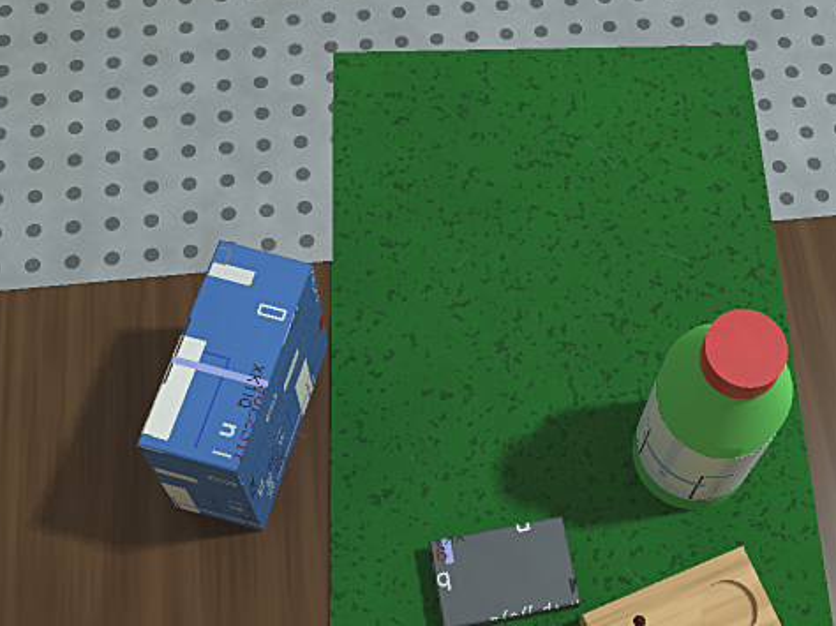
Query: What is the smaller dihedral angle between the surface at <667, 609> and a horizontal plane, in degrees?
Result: 0
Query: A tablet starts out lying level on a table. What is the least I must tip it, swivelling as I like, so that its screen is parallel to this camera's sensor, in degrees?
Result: 22
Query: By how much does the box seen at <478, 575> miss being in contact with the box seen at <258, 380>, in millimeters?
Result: 69
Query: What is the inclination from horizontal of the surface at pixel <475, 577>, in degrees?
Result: 0
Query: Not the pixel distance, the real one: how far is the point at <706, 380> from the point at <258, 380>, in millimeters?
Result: 167
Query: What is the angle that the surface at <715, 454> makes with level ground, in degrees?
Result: 89
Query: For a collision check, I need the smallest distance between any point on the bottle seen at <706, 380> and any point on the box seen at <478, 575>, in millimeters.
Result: 40
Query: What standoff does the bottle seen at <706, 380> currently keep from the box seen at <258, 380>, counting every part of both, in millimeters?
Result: 142
